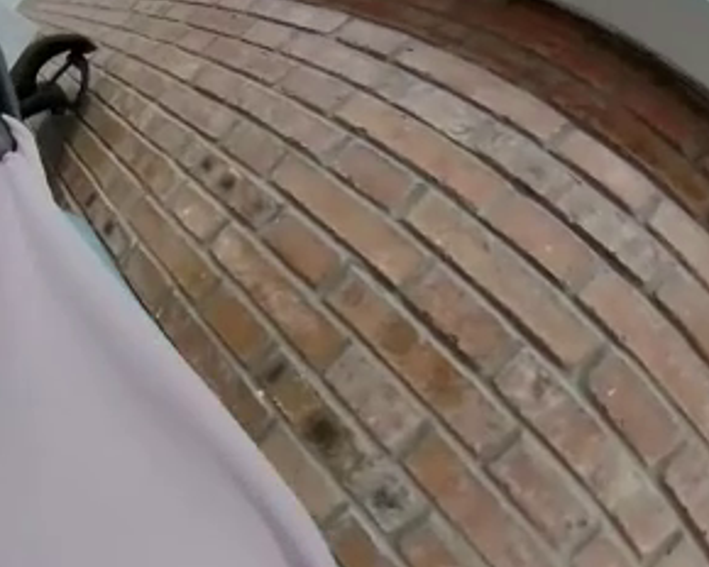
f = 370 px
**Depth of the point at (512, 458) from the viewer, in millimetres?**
297 millimetres.

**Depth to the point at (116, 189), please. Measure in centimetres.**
60.3 centimetres.

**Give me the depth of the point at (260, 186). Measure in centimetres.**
49.0 centimetres.

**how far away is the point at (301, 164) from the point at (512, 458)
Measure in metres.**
0.413 metres.

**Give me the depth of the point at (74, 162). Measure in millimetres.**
697 millimetres.

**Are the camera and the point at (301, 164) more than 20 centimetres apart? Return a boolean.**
True

